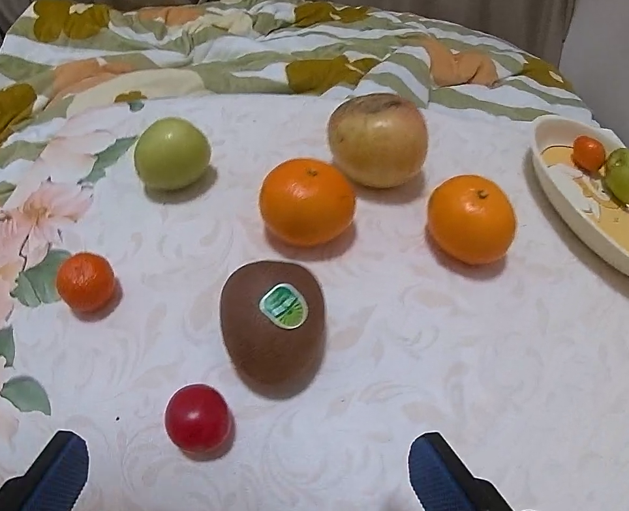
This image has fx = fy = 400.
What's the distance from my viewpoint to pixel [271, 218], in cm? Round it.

Around 23 centimeters.

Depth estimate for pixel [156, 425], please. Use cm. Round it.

Around 18 centimeters.

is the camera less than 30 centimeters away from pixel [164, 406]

Yes.

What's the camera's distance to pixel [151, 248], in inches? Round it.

Around 10 inches.

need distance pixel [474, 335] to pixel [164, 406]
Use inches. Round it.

Around 7 inches.

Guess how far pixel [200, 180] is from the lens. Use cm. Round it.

Around 29 centimeters.

